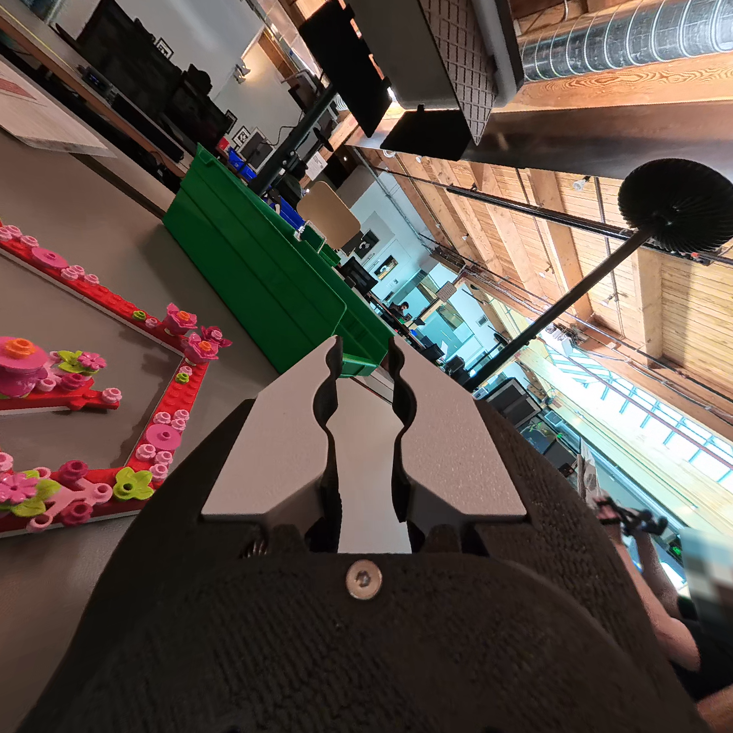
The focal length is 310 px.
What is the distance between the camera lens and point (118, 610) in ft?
0.165

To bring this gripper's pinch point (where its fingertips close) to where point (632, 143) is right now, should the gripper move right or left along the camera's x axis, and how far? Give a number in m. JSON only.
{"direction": "right", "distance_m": 1.591}

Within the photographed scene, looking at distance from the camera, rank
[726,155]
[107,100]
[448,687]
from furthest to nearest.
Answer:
[726,155] > [107,100] > [448,687]

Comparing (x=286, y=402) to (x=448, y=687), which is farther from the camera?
(x=286, y=402)

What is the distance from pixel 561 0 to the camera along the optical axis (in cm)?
237.9

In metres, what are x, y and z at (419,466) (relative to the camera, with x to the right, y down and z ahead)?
(0.013, 0.024, 0.074)

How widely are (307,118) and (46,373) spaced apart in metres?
0.605

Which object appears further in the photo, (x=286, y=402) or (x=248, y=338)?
(x=248, y=338)

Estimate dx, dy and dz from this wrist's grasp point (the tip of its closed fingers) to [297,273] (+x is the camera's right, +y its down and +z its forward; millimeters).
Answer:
(-68, -79, 152)

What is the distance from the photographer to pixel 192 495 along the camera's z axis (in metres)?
0.068

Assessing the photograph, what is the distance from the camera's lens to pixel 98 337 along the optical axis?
0.180m

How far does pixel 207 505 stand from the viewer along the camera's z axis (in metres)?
0.065

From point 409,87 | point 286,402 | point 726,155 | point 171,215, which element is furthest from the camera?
point 726,155

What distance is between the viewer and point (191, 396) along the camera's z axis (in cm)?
19.0

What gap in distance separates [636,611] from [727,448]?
718.7 cm

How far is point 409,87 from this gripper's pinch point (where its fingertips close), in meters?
0.573

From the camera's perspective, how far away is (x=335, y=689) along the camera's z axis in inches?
1.56

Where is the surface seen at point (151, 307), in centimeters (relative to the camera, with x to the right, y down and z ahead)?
(-16.8, -4.6, 24.1)

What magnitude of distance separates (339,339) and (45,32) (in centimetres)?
223.0

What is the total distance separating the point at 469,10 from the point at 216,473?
47.0 cm

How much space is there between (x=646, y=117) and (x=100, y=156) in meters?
2.812

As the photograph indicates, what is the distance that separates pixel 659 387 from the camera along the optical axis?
489.1 cm

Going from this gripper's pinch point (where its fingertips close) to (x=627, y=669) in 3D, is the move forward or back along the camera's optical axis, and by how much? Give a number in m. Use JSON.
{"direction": "back", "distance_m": 0.111}

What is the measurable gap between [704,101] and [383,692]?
9.505 ft

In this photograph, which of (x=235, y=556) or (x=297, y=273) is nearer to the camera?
(x=235, y=556)

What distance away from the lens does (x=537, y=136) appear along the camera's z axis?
2.413 m

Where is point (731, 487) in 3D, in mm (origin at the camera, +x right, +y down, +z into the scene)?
(5372, 1785, 4529)
